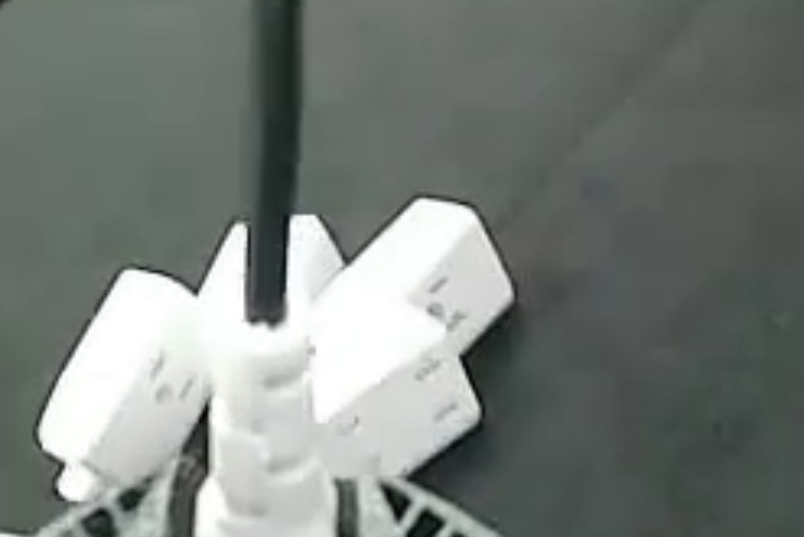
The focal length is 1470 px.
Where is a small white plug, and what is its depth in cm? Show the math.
Pixel: (437, 265)
Endpoints: (374, 240), (473, 339)
Size in the image = sqrt((473 - 374)**2 + (339 - 240)**2) = 140 px
Physical size ~ 3.3 cm
Depth = focal length * physical size / size in the image = 1470 * 3.3 / 140 = 34.6 cm
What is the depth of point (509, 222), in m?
0.382
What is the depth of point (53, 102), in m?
0.567
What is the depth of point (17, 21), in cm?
65.0
